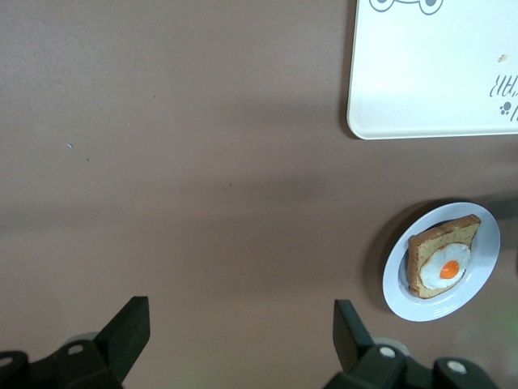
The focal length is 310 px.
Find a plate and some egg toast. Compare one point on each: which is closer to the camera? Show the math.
Plate: at (409, 307), depth ≈ 52.4 cm
Egg toast: at (426, 245), depth ≈ 46.5 cm
Compare the depths: 46.5 < 52.4
Answer: egg toast
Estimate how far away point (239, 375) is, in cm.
52.6
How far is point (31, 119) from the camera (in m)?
0.34
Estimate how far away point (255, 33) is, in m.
0.36
